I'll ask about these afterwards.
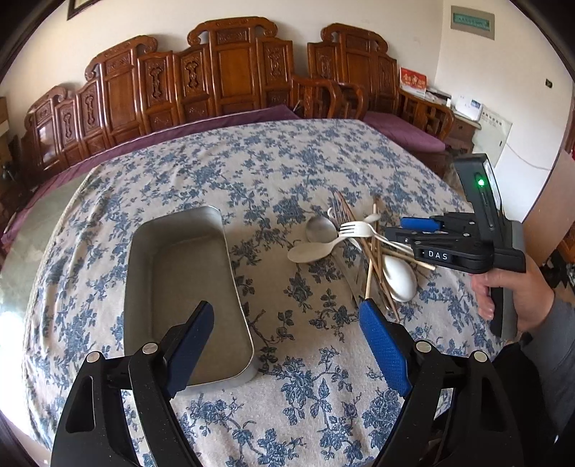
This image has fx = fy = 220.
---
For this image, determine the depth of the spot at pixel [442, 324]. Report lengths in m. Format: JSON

{"result_m": 0.215}

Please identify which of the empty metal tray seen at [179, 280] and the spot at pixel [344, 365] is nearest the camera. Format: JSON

{"result": "spot at pixel [344, 365]"}

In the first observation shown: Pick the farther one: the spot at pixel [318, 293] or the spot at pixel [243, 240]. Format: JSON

{"result": "spot at pixel [243, 240]"}

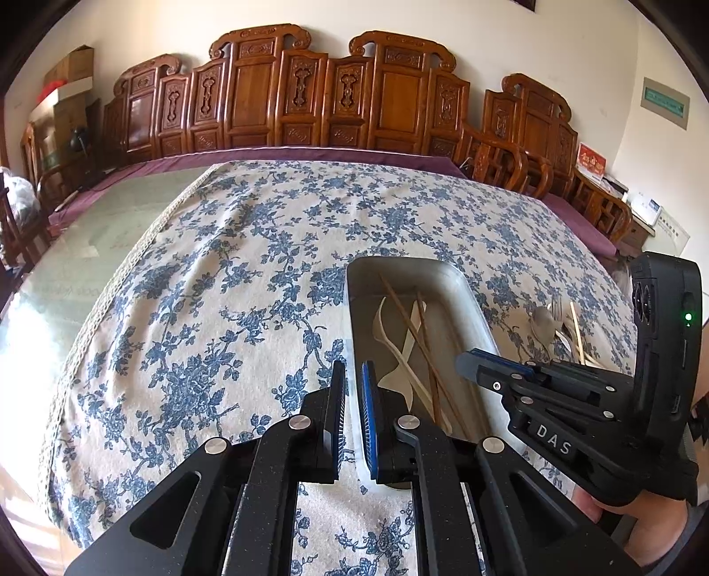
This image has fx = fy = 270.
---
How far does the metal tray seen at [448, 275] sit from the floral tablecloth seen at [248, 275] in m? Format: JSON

{"result_m": 0.228}

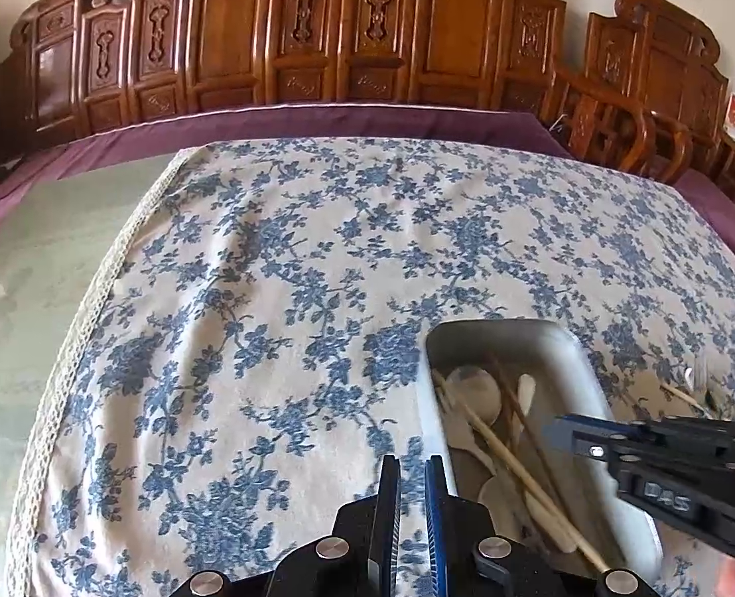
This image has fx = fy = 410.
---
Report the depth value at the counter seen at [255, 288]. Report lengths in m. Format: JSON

{"result_m": 0.380}

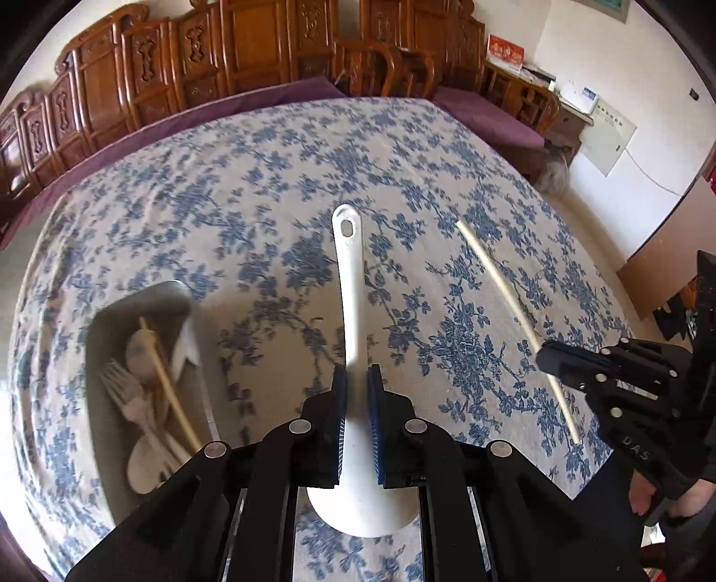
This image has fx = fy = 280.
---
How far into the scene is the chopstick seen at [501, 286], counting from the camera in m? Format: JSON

{"result_m": 0.276}

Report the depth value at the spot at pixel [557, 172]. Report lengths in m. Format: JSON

{"result_m": 1.187}

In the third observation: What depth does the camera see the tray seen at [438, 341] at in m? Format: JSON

{"result_m": 0.283}

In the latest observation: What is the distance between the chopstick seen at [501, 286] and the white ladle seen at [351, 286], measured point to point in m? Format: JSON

{"result_m": 0.215}

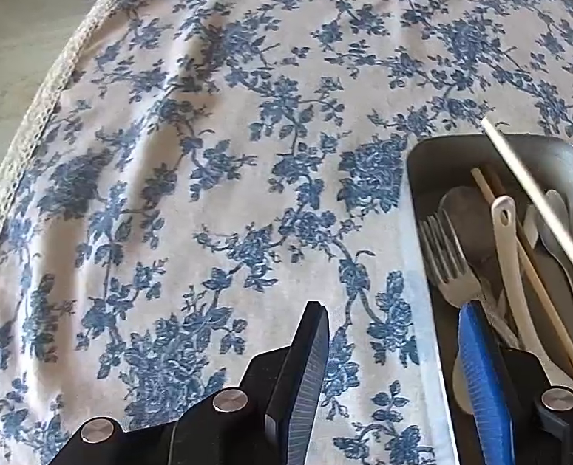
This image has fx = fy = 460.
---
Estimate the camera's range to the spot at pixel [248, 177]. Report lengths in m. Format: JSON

{"result_m": 0.318}

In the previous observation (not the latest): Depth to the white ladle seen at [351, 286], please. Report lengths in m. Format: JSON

{"result_m": 0.136}

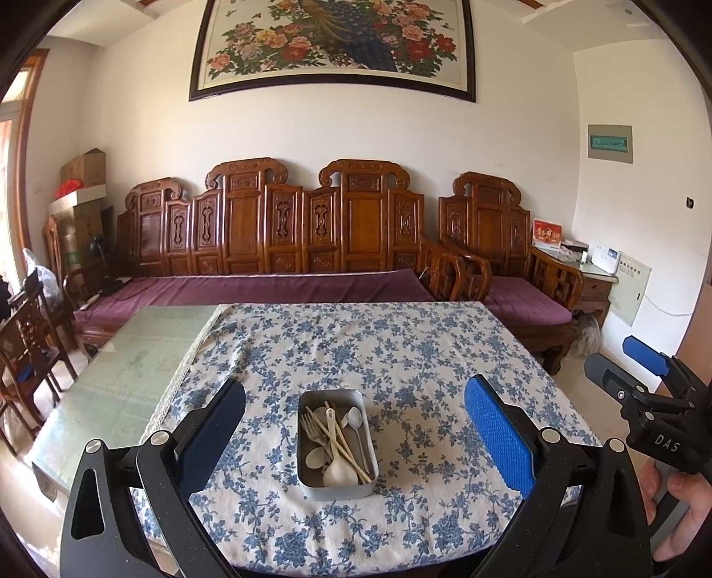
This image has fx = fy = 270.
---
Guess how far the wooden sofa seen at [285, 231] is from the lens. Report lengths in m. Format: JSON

{"result_m": 1.487}

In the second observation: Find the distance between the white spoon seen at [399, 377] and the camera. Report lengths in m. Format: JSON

{"result_m": 0.231}

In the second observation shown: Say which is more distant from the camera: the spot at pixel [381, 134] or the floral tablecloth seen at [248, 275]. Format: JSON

{"result": "spot at pixel [381, 134]"}

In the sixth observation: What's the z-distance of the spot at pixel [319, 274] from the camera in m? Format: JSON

{"result_m": 1.502}

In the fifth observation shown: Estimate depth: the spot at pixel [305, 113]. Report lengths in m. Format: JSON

{"result_m": 0.346}

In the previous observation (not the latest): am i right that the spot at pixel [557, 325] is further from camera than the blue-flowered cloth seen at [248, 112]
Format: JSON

{"result": false}

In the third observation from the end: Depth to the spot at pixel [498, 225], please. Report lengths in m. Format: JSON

{"result_m": 0.327}

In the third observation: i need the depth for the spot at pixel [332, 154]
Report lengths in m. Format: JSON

{"result_m": 0.599}

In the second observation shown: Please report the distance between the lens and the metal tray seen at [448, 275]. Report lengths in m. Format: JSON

{"result_m": 0.277}

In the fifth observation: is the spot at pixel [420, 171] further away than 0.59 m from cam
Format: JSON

{"result": false}

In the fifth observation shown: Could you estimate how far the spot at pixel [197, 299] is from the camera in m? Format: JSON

{"result_m": 0.273}

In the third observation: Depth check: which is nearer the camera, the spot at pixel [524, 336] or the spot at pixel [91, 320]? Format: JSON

{"result": "spot at pixel [524, 336]"}

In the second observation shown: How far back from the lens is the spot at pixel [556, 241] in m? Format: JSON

{"result_m": 0.496}

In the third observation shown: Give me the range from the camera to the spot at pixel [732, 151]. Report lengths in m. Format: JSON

{"result_m": 1.048}

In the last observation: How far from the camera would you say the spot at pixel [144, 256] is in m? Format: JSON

{"result_m": 1.433}

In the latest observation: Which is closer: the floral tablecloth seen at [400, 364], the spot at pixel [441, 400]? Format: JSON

{"result": "spot at pixel [441, 400]"}

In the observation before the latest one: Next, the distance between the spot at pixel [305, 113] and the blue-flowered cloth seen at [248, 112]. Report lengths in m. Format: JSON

{"result_m": 0.046}

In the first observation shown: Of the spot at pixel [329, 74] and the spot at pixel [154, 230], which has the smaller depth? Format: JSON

{"result": "spot at pixel [154, 230]"}

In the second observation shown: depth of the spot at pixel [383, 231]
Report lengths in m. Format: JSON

{"result_m": 0.397}

